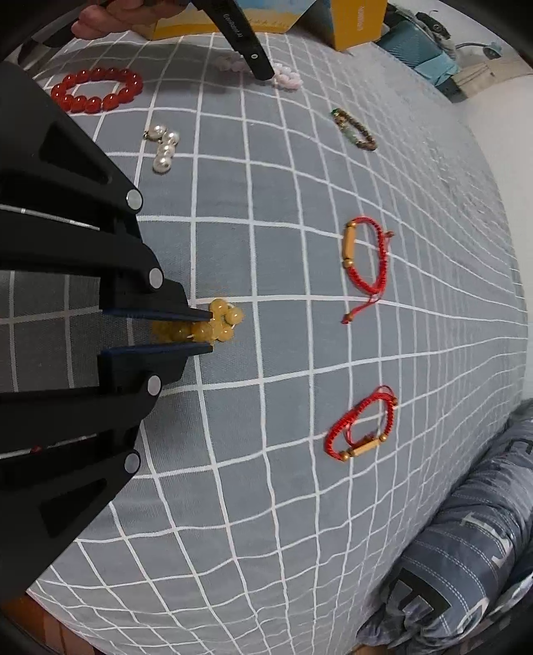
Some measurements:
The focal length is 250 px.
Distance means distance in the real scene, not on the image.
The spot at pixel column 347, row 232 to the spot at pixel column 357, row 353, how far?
About 0.097 metres.
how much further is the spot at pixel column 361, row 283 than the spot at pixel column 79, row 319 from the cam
About 0.078 metres.
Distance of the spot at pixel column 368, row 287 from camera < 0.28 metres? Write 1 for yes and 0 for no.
1
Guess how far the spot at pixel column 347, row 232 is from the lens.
About 0.182 metres.
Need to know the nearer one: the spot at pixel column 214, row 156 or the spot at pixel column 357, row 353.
The spot at pixel column 214, row 156.
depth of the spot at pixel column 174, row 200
About 0.127 metres.
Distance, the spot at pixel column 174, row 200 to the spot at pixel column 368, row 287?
About 0.153 metres.
